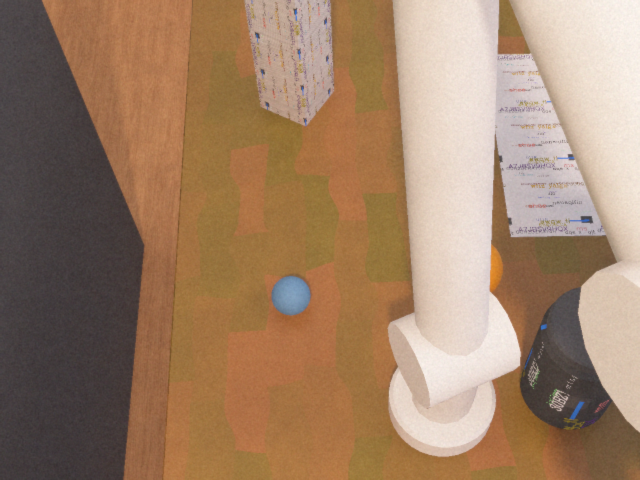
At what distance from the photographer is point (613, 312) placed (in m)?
0.326

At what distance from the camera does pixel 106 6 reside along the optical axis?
2528 millimetres

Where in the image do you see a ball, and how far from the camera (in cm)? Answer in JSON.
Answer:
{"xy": [290, 295], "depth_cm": 86.0}

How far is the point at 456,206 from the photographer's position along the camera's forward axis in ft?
1.789

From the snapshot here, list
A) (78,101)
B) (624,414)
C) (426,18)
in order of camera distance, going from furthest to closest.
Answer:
(78,101)
(426,18)
(624,414)

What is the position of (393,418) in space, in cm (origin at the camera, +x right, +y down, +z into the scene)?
(7.3, 17.7, 80.0)

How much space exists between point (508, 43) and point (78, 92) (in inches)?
33.56

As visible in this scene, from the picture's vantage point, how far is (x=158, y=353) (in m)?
1.860

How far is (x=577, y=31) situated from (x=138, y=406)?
5.328 feet

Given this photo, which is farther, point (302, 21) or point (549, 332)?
point (302, 21)

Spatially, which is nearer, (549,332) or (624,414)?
(624,414)

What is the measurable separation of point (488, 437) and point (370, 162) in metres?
0.370

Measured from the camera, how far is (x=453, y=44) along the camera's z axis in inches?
17.92

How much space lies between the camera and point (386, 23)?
1.141 m

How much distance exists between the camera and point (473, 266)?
59.3cm

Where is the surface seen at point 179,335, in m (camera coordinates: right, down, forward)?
(-0.154, 0.105, 0.885)

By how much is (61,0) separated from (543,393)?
7.389 ft

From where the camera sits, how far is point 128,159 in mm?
2183
